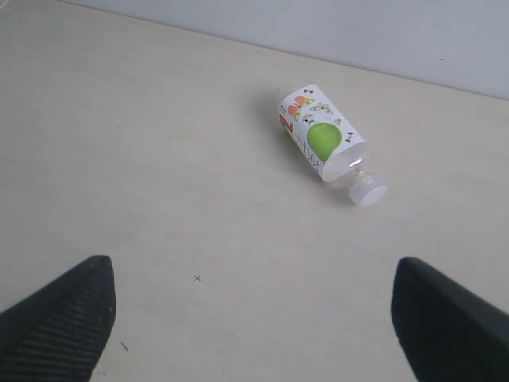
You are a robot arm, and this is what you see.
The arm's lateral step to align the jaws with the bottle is 98 millimetres to the right.
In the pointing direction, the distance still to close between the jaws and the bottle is 353 millimetres.
